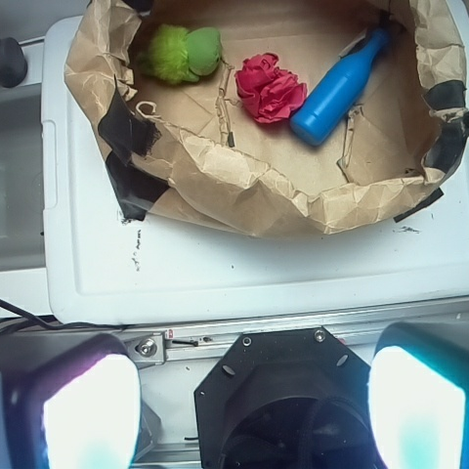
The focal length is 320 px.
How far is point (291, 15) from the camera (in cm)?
28.4
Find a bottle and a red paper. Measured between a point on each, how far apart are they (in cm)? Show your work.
Bottle: pixel (340, 89), depth ≈ 26.0 cm
Red paper: pixel (270, 87), depth ≈ 25.3 cm
Gap across the image ≈ 5.8 cm
Depth gap = 26.0 − 25.3 = 0.7 cm
Distance = √(gap across the image² + depth gap²) = √(5.8² + 0.7²) = 5.8 cm
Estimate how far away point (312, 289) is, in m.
0.277
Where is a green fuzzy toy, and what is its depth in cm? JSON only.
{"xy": [182, 52], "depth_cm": 25.9}
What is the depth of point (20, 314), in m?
0.289
